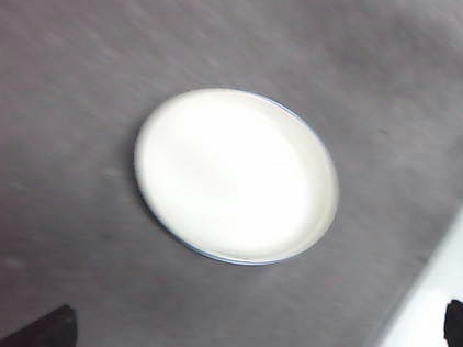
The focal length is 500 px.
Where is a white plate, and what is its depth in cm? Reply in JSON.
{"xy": [235, 176], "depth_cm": 52.3}
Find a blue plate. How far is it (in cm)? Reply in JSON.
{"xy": [235, 257], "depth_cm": 48.0}
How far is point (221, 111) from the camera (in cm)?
54.8
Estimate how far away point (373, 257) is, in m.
0.532
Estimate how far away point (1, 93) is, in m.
0.512
